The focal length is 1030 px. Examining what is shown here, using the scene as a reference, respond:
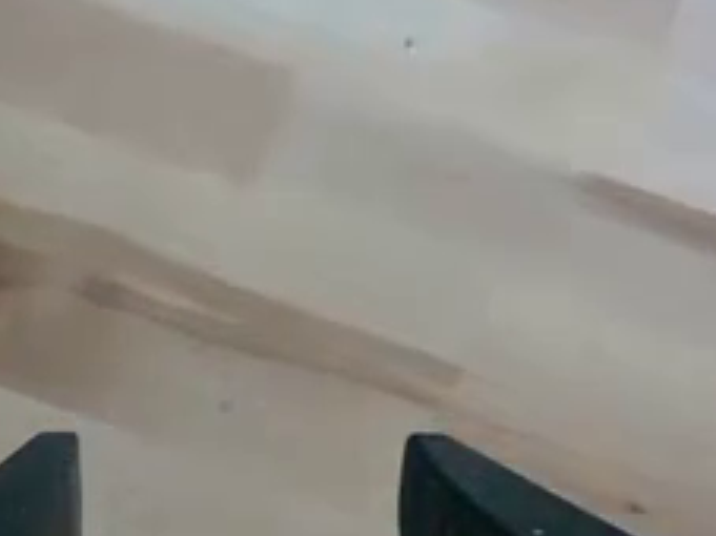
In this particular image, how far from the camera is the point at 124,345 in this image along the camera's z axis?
1.059 ft

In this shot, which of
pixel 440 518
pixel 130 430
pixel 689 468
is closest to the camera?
pixel 440 518

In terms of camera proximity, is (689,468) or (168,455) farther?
(689,468)

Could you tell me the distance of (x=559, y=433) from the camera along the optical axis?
13.24 inches

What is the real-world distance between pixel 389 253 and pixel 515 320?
1.77 inches

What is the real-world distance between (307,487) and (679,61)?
0.187 metres

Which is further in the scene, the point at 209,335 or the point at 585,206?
the point at 585,206

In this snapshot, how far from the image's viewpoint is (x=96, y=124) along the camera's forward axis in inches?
13.24

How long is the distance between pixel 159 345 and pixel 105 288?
25 millimetres

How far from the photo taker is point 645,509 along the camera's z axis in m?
0.335

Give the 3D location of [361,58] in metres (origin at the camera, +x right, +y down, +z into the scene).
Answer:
(-0.001, -0.070, 0.353)

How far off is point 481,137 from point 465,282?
1.93 inches

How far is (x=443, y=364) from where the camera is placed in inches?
13.23

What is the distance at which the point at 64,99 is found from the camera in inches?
13.25

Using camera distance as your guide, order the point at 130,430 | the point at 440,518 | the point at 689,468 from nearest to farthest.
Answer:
the point at 440,518
the point at 130,430
the point at 689,468

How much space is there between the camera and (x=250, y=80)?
1.137 feet

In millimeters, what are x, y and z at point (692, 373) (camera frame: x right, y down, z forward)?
(103, 34, 347)

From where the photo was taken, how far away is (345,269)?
13.30 inches

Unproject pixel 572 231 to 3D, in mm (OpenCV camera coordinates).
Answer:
(67, -11, 351)

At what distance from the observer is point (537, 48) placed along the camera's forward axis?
14.26 inches

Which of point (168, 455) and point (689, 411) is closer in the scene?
point (168, 455)

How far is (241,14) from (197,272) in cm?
9.0

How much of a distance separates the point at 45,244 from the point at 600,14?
200mm
